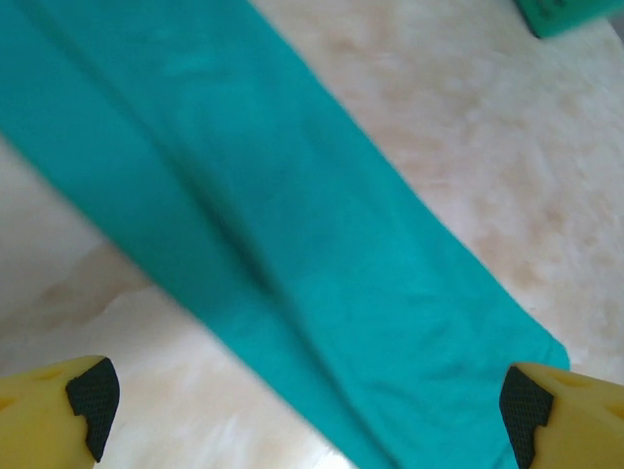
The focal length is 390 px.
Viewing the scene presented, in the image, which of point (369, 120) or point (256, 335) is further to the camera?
point (369, 120)

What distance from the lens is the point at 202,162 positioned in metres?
0.202

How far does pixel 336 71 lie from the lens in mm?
259

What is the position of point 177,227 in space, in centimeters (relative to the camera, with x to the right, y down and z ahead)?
(-6.6, -0.4, 18.8)

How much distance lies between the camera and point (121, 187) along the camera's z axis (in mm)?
183

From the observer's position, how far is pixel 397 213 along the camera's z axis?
247mm

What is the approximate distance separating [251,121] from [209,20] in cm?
6.7

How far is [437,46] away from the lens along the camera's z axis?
0.311 m

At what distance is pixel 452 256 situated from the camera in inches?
10.15

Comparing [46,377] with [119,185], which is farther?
[119,185]

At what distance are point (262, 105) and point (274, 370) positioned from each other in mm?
148

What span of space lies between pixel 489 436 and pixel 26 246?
269 millimetres

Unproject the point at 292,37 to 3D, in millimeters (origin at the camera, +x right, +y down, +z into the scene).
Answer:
(-12, -128, 251)

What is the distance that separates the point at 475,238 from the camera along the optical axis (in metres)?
0.274

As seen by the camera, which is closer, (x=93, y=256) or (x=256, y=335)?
(x=93, y=256)

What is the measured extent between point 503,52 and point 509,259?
194 mm

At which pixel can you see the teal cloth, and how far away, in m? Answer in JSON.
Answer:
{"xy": [292, 244], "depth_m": 0.212}

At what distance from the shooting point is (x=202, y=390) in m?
0.176
